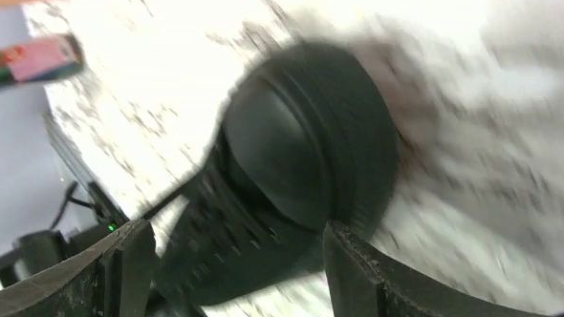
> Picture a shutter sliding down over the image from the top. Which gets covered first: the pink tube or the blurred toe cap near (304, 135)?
The pink tube.
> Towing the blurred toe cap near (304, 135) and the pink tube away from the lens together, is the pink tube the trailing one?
No.
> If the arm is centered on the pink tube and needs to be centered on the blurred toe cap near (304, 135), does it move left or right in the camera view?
Right.
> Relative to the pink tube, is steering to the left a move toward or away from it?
Toward.
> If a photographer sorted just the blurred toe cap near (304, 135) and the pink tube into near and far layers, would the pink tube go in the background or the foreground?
The background.
